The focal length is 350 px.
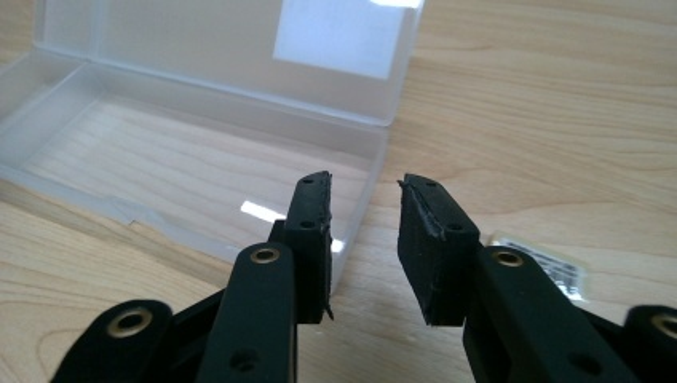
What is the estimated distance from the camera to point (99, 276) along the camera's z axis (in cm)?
13.7

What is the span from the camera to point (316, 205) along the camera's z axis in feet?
0.28

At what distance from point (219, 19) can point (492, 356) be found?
0.574 feet

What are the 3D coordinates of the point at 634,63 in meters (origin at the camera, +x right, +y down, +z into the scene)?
(0.166, -0.072, 0.193)

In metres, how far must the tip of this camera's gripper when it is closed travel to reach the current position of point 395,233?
0.03

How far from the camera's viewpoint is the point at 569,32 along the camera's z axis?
0.21 meters

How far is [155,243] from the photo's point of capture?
0.14 meters

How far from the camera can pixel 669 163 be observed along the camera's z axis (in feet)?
0.50

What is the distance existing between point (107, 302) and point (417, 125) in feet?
0.51

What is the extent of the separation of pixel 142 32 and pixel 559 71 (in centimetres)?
22.7

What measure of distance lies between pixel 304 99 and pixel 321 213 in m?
0.09

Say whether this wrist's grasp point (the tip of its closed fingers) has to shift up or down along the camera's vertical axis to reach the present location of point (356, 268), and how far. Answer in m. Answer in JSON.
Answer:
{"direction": "down", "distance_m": 0.023}

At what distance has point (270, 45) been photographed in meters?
0.16

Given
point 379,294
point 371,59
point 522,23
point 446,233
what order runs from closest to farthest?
point 446,233
point 379,294
point 371,59
point 522,23

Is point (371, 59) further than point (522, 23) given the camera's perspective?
No

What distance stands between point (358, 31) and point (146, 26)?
114 mm

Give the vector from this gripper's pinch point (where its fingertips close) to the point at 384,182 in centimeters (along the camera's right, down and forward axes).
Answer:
(1.2, -1.0, 4.3)

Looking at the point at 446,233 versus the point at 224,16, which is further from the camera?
the point at 224,16

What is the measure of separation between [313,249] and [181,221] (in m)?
0.10

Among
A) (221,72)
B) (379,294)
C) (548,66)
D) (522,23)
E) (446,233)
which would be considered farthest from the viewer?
(522,23)

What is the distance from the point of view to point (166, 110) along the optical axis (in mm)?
190

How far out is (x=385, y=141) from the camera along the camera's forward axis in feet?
0.53

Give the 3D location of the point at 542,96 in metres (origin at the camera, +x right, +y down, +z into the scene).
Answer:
(0.107, -0.050, 0.182)

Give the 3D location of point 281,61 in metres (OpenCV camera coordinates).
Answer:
(-0.026, -0.061, 0.162)

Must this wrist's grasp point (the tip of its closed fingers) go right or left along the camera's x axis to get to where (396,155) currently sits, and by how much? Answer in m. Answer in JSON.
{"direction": "right", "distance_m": 0.019}

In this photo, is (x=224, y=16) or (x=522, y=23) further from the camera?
(x=522, y=23)

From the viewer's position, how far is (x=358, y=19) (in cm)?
14.8
